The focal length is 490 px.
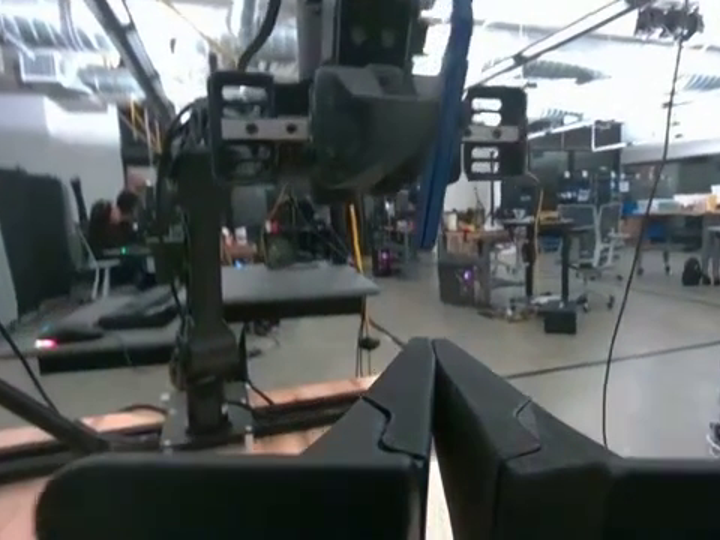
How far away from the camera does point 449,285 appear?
5349 mm

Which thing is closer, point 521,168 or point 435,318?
point 521,168

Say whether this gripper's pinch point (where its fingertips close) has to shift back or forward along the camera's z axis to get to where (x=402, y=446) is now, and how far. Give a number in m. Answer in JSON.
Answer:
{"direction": "back", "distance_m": 0.048}

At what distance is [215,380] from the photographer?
697mm

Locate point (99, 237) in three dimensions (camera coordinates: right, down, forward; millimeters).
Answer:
(-1998, -247, 3868)

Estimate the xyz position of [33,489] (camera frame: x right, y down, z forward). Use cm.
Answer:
(-39.1, 26.5, 60.4)

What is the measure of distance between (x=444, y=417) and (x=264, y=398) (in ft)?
2.46

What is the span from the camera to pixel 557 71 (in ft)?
16.62

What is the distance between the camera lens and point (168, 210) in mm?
615

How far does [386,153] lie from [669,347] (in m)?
4.18

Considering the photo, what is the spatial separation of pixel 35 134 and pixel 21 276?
1374mm

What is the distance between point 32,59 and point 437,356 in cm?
579.0

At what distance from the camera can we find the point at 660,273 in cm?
579.1

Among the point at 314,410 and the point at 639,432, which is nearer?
the point at 314,410

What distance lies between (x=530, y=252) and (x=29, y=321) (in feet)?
15.95

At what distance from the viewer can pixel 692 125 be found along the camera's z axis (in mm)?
5241

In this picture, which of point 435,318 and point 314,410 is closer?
point 314,410

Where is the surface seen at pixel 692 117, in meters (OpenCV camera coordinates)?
(3.764, -1.723, 5.209)

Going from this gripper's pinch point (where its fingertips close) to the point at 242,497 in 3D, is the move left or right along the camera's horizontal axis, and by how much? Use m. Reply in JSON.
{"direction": "left", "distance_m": 0.026}

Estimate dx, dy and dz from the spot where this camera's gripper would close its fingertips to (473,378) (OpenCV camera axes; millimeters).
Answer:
(1, -1, -27)

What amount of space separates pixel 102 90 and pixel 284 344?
3.09 meters

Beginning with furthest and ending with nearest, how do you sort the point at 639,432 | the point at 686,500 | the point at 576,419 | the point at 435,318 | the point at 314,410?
the point at 435,318 > the point at 576,419 > the point at 639,432 > the point at 314,410 > the point at 686,500

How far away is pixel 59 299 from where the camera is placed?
5.10 meters

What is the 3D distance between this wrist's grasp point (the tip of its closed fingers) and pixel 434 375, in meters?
0.02

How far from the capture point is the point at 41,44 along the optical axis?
460.7 cm

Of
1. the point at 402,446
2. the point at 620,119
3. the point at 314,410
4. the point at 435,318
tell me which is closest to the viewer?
the point at 402,446

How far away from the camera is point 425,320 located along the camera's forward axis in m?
4.75
